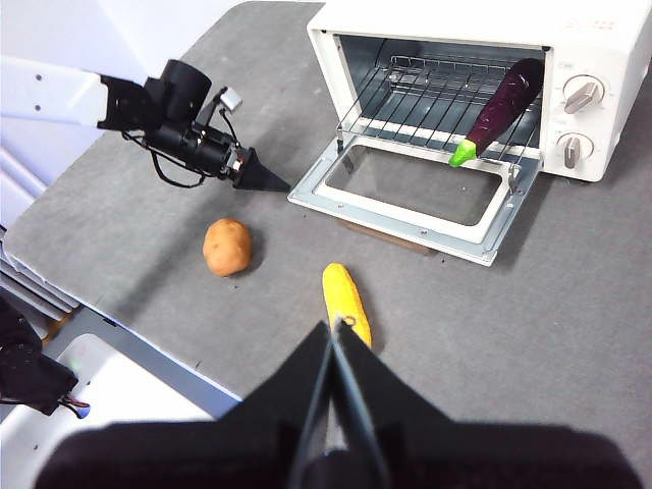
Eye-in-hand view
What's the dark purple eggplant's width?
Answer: 0.036 m, roughly.
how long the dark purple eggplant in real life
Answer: Roughly 0.139 m at its longest.
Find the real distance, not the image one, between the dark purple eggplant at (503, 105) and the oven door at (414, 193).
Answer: approx 0.166 m
